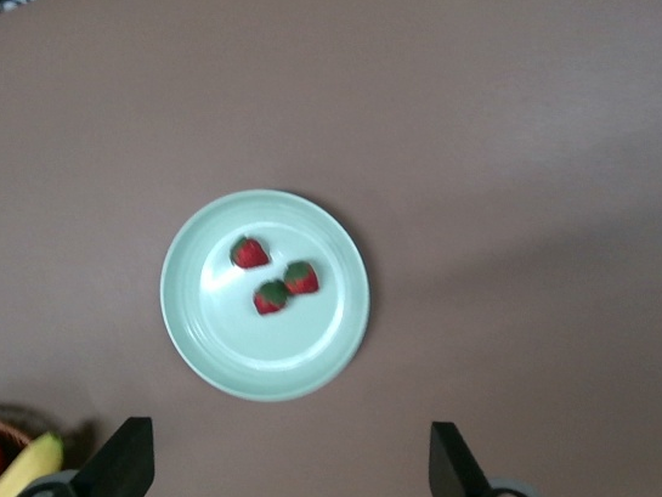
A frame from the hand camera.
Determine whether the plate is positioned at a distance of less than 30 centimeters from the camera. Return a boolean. false
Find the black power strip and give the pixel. not in the image
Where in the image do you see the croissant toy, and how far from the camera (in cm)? not visible
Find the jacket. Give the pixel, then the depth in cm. no jacket in view
